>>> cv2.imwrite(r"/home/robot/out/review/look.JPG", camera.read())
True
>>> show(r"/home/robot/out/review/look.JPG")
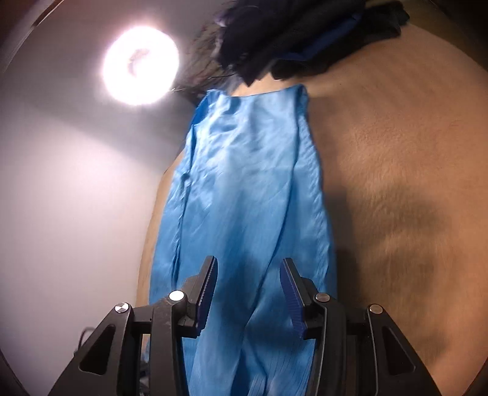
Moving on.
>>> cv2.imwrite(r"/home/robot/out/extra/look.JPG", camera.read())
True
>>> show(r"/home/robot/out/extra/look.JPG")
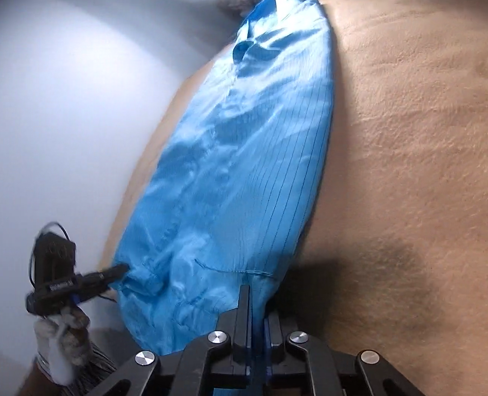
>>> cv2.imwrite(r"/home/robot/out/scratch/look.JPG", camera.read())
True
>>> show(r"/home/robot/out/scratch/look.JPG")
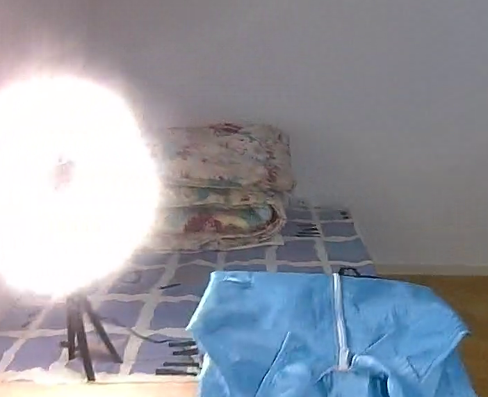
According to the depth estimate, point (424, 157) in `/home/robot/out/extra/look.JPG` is 9.6 cm from the camera.
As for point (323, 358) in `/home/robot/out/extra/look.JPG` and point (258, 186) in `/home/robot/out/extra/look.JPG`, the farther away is point (258, 186) in `/home/robot/out/extra/look.JPG`.
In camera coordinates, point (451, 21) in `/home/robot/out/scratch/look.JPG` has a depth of 144.0 cm.
